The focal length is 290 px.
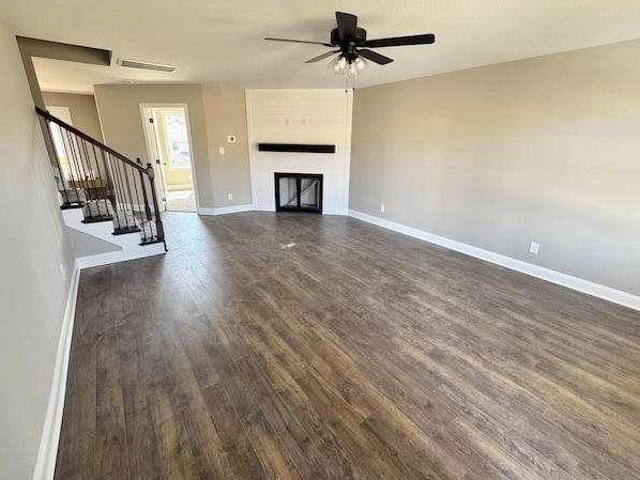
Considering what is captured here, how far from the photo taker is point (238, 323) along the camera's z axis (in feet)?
8.61

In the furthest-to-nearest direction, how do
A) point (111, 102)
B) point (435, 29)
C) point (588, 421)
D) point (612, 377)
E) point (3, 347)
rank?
point (111, 102) → point (435, 29) → point (612, 377) → point (588, 421) → point (3, 347)

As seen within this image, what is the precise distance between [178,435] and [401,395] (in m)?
1.37

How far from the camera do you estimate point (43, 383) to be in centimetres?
170

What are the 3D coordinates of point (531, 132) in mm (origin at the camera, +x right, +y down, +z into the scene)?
(2495, -1275, 3307)

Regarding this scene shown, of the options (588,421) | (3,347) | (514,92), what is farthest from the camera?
(514,92)

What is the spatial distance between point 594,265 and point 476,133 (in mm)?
2070

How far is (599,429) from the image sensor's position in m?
1.72

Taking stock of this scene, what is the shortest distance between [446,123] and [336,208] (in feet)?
9.11

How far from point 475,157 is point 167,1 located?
376 centimetres

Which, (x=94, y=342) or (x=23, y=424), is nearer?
(x=23, y=424)

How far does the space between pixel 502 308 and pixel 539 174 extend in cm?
169

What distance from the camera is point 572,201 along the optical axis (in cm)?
313

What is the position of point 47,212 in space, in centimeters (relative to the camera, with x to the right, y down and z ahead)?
(-252, -26, 273)

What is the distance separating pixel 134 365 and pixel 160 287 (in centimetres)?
122

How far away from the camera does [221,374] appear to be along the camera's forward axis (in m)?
2.08

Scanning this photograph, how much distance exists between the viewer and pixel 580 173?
3.02 metres

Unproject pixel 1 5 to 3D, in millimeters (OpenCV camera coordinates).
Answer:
(-2360, -1742, 2159)

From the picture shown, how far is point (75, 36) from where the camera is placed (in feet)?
9.20

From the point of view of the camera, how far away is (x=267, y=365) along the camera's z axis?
217cm

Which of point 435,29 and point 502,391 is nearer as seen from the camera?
point 502,391

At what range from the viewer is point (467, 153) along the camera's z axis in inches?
156

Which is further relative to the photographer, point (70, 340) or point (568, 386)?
point (70, 340)
